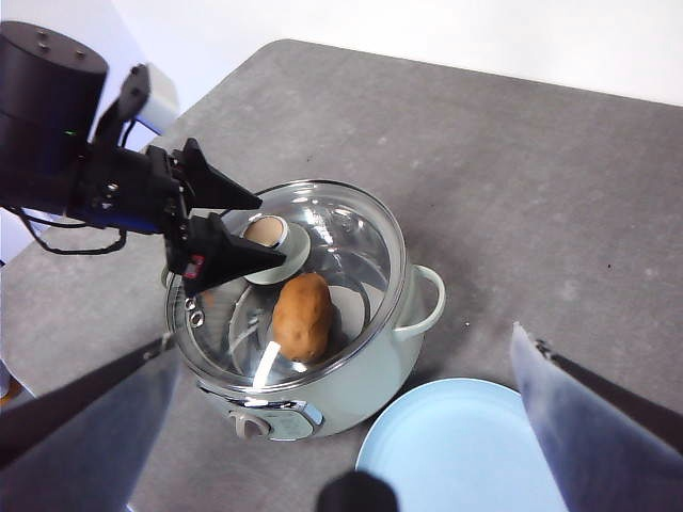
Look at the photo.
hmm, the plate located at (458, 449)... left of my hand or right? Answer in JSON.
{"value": "right"}
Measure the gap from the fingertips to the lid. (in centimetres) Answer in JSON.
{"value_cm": 39.7}
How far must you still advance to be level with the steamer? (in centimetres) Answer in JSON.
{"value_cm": 23.7}
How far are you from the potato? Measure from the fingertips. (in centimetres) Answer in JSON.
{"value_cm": 33.7}
